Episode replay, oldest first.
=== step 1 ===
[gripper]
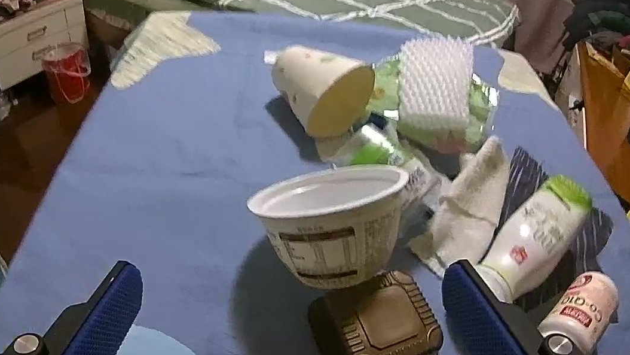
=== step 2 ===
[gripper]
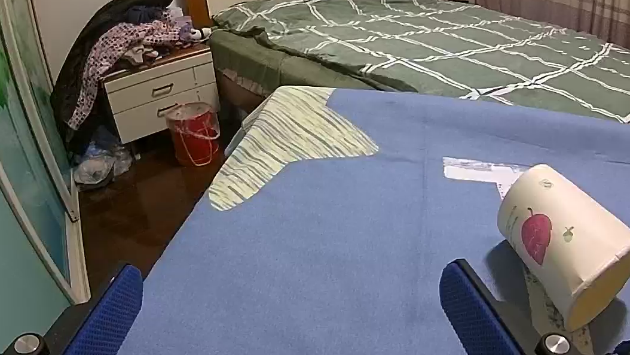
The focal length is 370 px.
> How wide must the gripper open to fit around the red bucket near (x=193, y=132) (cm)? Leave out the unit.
24.0
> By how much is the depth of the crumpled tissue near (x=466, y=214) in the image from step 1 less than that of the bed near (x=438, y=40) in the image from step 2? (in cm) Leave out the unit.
110.7
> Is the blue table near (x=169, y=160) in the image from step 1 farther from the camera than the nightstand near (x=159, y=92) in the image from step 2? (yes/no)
No
